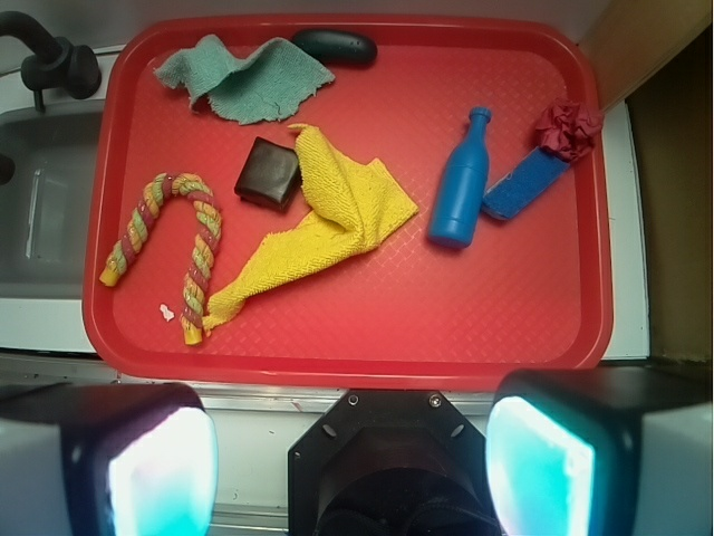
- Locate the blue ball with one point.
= not visible
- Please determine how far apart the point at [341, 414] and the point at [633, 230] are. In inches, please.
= 11.2
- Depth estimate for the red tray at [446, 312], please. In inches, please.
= 11.5
